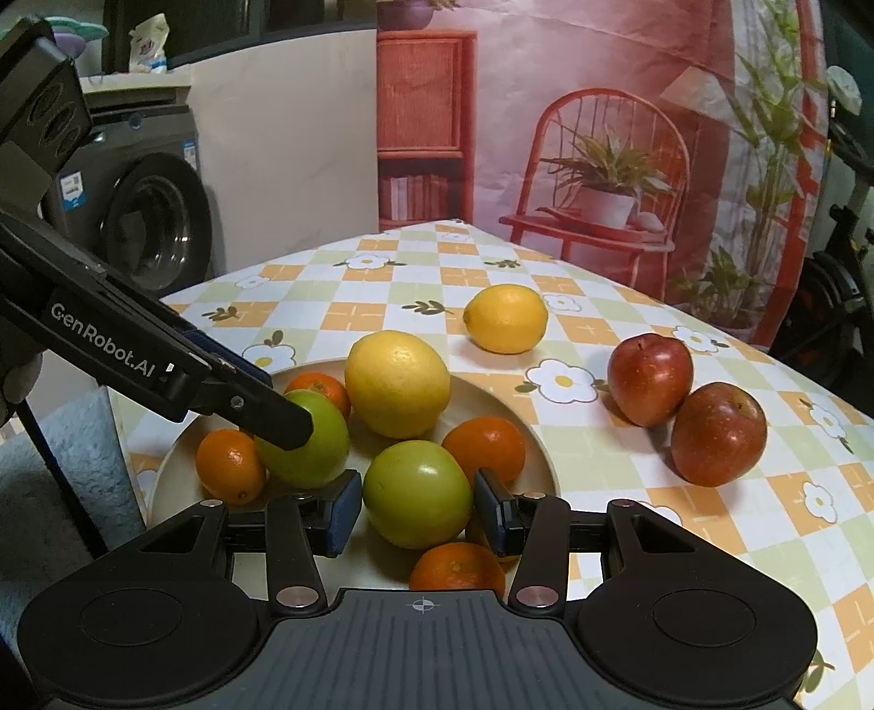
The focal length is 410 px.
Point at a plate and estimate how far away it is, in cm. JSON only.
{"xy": [368, 563], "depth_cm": 16.7}
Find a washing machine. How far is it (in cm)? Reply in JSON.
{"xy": [129, 198], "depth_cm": 75.4}
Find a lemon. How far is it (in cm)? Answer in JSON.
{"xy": [396, 376], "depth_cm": 20.7}
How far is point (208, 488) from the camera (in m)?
0.174
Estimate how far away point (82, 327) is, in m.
0.077
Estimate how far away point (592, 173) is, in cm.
76.8
